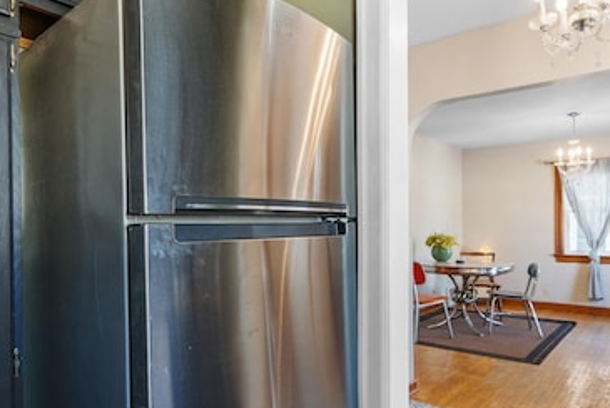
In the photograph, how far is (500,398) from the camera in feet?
11.8

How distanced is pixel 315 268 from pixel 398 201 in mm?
426

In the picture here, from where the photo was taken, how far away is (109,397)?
0.84 m

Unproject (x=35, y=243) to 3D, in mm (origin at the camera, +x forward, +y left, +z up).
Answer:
(1093, 691, -101)

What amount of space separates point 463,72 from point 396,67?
2.44 m

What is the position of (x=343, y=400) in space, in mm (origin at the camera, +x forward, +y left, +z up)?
(1254, -99, -539)

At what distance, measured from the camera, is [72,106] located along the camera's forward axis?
3.18 feet

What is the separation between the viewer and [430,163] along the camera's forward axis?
7.27 m

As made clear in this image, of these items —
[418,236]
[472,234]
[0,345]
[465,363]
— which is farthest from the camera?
[472,234]

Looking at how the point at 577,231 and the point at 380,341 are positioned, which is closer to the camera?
the point at 380,341

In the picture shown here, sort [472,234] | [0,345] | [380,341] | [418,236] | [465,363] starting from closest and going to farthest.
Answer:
[0,345]
[380,341]
[465,363]
[418,236]
[472,234]

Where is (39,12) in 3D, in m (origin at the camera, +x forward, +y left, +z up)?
(1.20, 0.73, 0.52)

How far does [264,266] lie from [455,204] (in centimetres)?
760

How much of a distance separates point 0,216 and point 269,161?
0.68m

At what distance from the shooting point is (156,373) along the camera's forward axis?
80 centimetres

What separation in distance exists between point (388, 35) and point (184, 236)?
36.6 inches

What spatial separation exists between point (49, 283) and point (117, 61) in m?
0.57

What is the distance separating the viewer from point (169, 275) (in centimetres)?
83

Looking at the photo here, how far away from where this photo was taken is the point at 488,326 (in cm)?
605

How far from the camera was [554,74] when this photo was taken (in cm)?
334

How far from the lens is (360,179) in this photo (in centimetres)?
145

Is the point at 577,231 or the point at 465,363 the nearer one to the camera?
the point at 465,363

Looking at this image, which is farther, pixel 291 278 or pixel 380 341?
pixel 380 341
